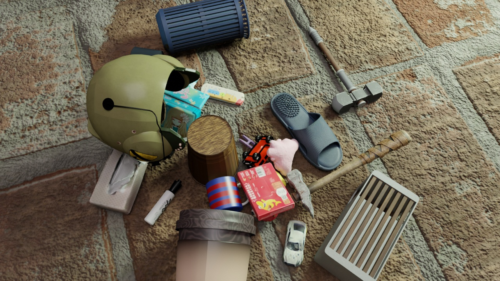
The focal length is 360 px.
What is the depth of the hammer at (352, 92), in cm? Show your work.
Edge pixels: (308, 32), (382, 94)
True size across the view ≈ 28.7 cm
Apparent size = √((382 − 308)² + (94 − 32)²) = 97 px
Depth = focal length × true size ÷ apparent size = 360 × 28.7 ÷ 97 = 106.5 cm
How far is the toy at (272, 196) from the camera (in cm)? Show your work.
Edge pixels: (247, 169), (274, 219)
True size across the view ≈ 13.8 cm
Apparent size = √((274 − 247)² + (219 − 169)²) = 57 px
Depth = focal length × true size ÷ apparent size = 360 × 13.8 ÷ 57 = 87.2 cm
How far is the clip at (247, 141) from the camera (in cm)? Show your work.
Edge pixels: (239, 137), (253, 145)
True size across the view ≈ 4.4 cm
Apparent size = √((253 − 239)² + (145 − 137)²) = 16 px
Depth = focal length × true size ÷ apparent size = 360 × 4.4 ÷ 16 = 99.0 cm
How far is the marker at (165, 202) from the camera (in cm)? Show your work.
Edge pixels: (180, 180), (147, 223)
True size across the view ≈ 13.3 cm
Apparent size = √((180 − 147)² + (223 − 180)²) = 54 px
Depth = focal length × true size ÷ apparent size = 360 × 13.3 ÷ 54 = 88.7 cm
